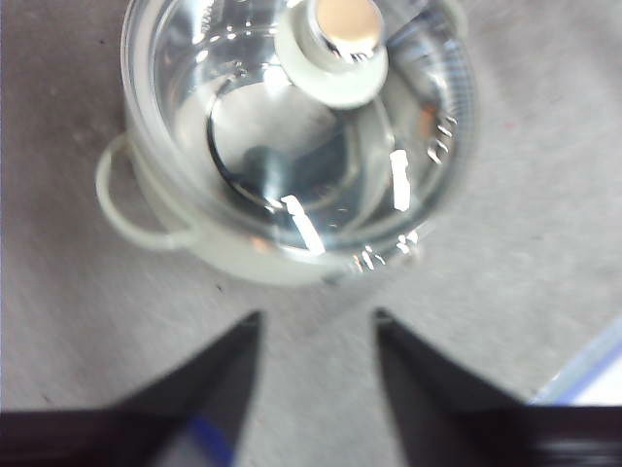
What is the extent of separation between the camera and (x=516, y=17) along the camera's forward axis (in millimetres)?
558

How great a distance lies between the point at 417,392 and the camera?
0.09 metres

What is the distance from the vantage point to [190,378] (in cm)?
8.9

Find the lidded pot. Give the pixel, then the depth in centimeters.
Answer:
(291, 147), 41.7 centimeters

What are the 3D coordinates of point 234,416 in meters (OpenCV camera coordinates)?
(-0.020, 0.043, 0.105)

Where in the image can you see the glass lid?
(311, 147)

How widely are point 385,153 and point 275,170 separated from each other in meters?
0.10

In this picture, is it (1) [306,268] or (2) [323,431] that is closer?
(1) [306,268]

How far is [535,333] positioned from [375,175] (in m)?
0.25

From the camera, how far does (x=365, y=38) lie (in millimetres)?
241

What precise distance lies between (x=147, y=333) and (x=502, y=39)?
20.43 inches

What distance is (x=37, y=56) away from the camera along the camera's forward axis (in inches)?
15.07

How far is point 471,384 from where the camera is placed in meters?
0.09

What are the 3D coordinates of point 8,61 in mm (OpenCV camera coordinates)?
(-264, -147, 375)

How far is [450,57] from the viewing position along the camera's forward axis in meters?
0.33

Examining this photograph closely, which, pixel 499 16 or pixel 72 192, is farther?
pixel 499 16

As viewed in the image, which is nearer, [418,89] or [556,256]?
[418,89]

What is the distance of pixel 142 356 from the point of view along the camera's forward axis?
358 mm

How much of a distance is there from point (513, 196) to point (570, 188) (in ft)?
0.27

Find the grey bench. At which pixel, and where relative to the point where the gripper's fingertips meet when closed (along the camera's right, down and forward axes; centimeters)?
[543,233], offset (25.3, -2.7, 36.5)
